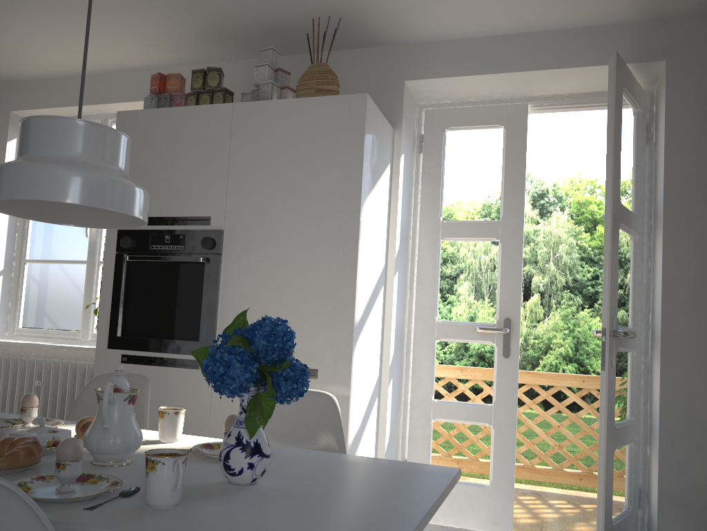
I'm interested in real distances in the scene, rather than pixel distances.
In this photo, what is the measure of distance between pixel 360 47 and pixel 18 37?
6.43 ft

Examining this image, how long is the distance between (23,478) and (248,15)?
2566 mm

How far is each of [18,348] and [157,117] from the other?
1.88m

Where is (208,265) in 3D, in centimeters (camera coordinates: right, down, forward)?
(-70, -11, 297)

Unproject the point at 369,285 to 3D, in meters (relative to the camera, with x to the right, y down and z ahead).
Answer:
(0.07, -0.02, 2.91)

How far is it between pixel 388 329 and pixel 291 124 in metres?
1.14

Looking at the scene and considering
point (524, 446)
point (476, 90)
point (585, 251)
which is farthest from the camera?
point (585, 251)

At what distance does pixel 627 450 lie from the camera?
298 centimetres

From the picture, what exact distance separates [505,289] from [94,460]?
2.43 m

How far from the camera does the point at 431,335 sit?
11.3 ft

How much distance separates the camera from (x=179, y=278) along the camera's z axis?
3.01m

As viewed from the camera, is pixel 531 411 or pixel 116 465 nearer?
pixel 116 465

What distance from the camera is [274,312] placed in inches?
112

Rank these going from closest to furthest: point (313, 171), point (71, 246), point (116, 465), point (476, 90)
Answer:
point (116, 465), point (313, 171), point (476, 90), point (71, 246)

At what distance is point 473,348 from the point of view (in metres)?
12.0

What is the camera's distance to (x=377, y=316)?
3063 mm

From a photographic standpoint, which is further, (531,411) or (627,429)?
(531,411)

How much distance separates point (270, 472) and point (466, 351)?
35.6 feet

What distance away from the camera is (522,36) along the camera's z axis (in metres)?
3.11

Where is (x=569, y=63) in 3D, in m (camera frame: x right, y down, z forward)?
(1.07, -1.11, 3.02)

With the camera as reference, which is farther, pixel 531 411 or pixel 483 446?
pixel 531 411

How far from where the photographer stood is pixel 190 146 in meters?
3.06

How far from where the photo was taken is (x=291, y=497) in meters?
1.22
